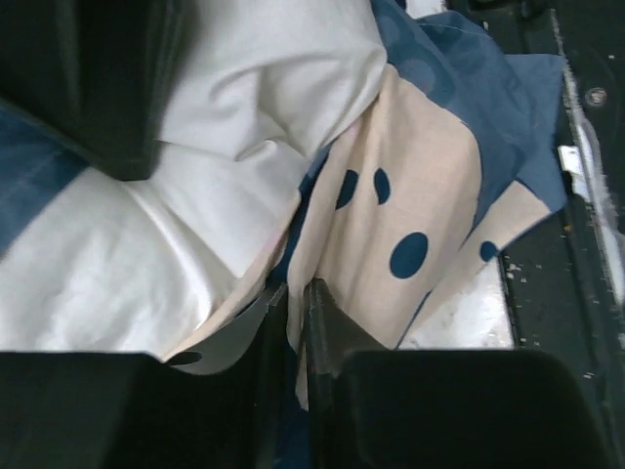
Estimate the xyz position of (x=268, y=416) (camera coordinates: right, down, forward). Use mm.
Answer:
(-12, 43, 93)

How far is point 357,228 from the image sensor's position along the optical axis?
5.70 inches

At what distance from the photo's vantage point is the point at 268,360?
92mm

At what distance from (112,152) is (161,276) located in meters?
0.046

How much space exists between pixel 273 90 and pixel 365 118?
0.122ft

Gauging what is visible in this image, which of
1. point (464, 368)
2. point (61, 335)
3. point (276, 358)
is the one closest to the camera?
point (464, 368)

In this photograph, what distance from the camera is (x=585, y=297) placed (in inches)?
9.86

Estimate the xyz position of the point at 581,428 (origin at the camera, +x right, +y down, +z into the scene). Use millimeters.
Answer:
(21, 15, 29)

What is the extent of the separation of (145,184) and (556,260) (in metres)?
0.254

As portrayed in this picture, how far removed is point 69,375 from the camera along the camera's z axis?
3.2 cm

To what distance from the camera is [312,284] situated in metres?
0.133

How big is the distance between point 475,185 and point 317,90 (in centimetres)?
7.9

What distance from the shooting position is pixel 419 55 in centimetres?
16.5

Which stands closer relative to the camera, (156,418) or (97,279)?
(156,418)

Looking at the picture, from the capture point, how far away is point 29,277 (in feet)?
0.429

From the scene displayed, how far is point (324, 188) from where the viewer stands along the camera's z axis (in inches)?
5.38

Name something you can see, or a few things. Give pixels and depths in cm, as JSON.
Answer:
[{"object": "white pillow", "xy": [146, 264], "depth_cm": 14.1}]

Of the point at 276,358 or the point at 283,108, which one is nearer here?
the point at 276,358
